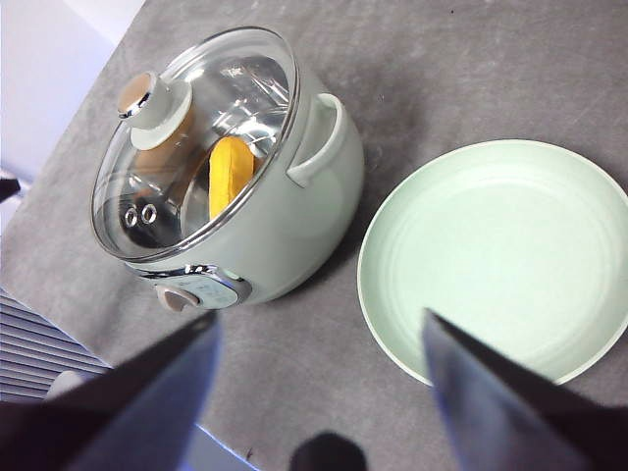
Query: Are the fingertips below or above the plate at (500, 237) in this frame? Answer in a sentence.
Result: In the frame, the fingertips are below the plate at (500, 237).
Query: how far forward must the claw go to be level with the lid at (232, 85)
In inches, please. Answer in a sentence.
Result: The forward distance from the fingertips along the gripper's axis to the lid at (232, 85) is 14.0in.
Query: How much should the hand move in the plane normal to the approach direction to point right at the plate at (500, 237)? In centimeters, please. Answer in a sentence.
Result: To line the gripper up with the plate at (500, 237) in its own frame, it should move 13.9cm to the right and 5.5cm down.
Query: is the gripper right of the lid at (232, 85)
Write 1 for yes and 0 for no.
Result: 1
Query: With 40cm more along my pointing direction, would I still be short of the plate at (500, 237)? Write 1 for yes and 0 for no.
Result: 0
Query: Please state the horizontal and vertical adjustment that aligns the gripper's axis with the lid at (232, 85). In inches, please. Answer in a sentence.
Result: The alignment correction needed for the lid at (232, 85) in the gripper frame is 3.5in to the left and 2.0in up.
